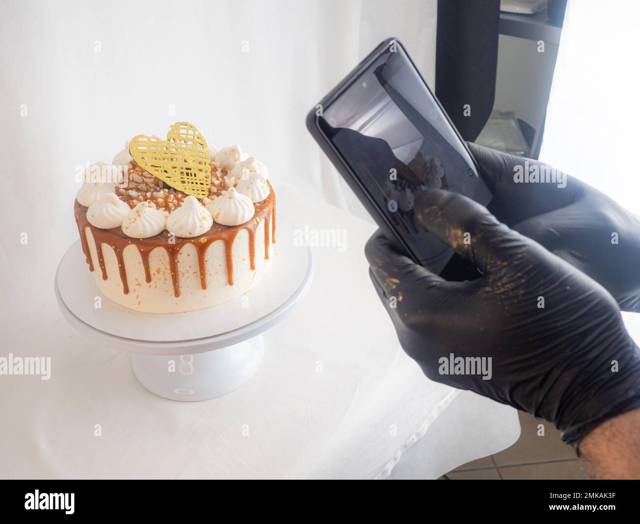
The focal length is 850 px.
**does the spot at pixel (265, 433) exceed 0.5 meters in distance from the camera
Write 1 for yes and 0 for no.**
1

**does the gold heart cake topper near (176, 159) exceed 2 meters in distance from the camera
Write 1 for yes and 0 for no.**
0

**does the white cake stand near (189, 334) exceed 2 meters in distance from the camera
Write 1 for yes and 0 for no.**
0

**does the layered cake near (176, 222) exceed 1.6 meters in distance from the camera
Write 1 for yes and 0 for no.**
0

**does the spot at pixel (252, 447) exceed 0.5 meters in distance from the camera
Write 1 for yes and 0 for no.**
1

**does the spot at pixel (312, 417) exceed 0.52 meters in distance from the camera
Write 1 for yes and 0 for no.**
1

